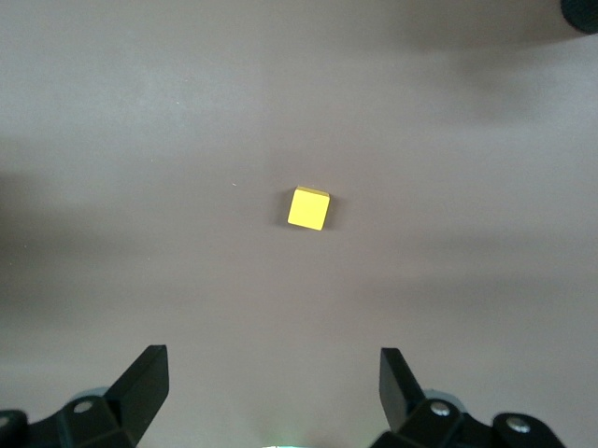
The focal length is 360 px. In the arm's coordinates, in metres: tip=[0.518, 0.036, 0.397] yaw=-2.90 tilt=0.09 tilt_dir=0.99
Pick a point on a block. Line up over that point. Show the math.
Block: at (310, 203)
Where the gripper would land: (307, 223)
Gap right in the image: about 0.005 m
Gap up in the image: about 0.029 m
Image right, in the arm's axes = (cos(yaw), sin(yaw)) = (cos(-2.90), sin(-2.90)) = (-0.971, -0.239)
Image up, in the arm's axes = (-sin(yaw), cos(yaw)) = (0.239, -0.971)
Move = gap right * image right + gap up * image up = 0.005 * (-0.971, -0.239) + 0.029 * (0.239, -0.971) = (0.002, -0.029) m
Goal = tip + move = (0.518, 0.036) + (0.002, -0.029) = (0.520, 0.007) m
Length of the move = sqrt(0.002^2 + (-0.029)^2) = 0.029 m
Lined up already (within 0.02 m)? 0.029 >= 0.02, so no
